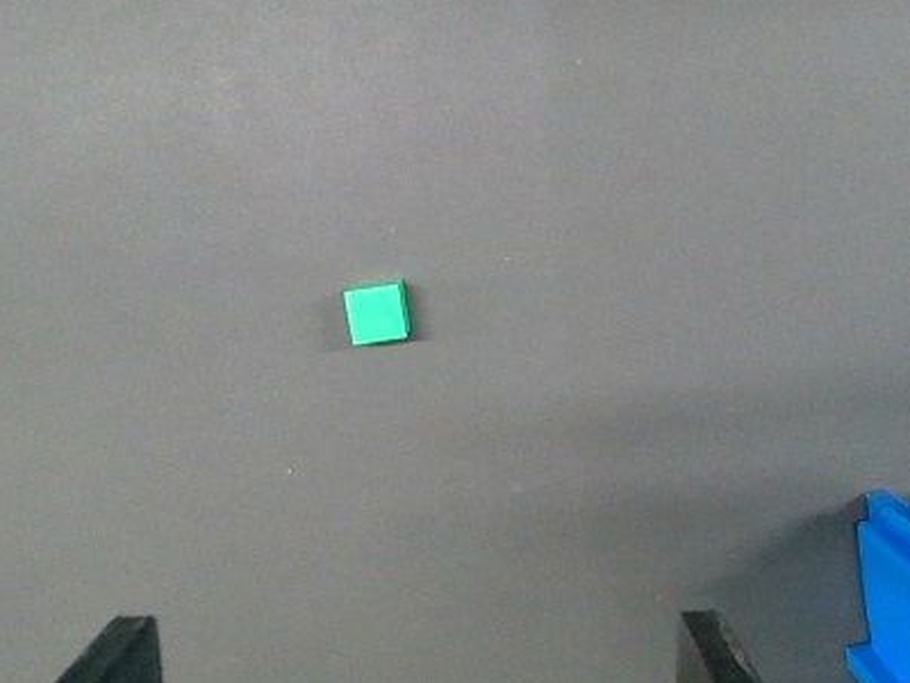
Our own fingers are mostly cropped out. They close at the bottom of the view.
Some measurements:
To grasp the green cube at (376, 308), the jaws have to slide left.
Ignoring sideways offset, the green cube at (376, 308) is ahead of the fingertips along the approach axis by 40.8 centimeters.
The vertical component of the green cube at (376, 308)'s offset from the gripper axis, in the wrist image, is 4.7 centimeters up.
